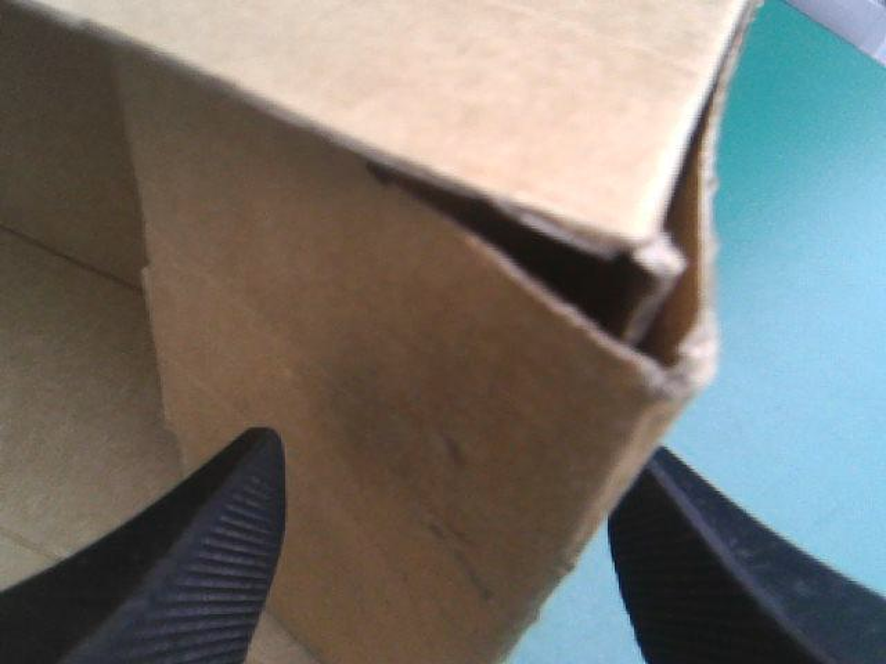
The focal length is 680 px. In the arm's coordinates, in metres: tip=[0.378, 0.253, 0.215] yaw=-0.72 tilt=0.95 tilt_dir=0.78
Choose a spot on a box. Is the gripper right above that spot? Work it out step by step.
Box: at (422, 217)
Where the gripper would land: (449, 479)
Gap right in the picture: about -0.010 m
Gap up in the picture: about 0.013 m
Picture right, in the arm's axes = (cos(yaw), sin(yaw)) = (cos(-0.72), sin(-0.72)) = (0.752, -0.659)
Picture up, in the arm's axes = (-sin(yaw), cos(yaw)) = (0.659, 0.752)
Move = gap right * picture right + gap up * picture up = -0.010 * (0.752, -0.659) + 0.013 * (0.659, 0.752) = (0.001, 0.016) m
Goal = tip + move = (0.378, 0.253) + (0.001, 0.016) = (0.379, 0.269) m
Distance to move = sqrt(0.001^2 + 0.016^2) = 0.016 m
Lined up (within 0.02 m)? 0.016 < 0.02, so yes
